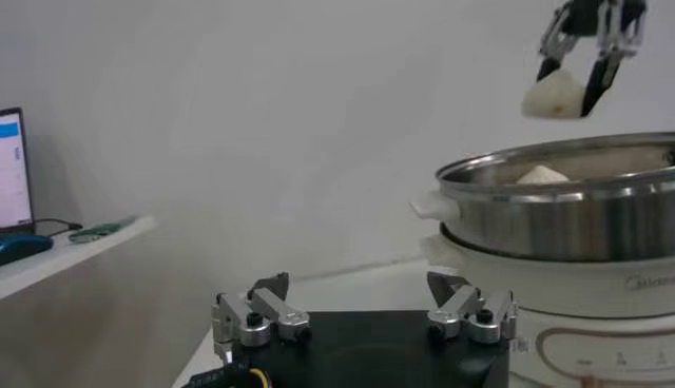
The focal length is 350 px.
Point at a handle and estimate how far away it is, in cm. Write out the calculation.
Position in the image: (435, 207)
Edges: (410, 205), (457, 205)
Apparent size = 457 - 410 = 47 px
Real size ≈ 5.7 cm
Depth = focal length × real size / apparent size = 350 × 5.7 / 47 = 42.4 cm
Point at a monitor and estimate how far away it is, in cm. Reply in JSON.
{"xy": [15, 190], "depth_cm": 65.3}
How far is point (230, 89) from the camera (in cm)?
69.4
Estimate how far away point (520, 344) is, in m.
0.35
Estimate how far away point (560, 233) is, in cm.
29.7
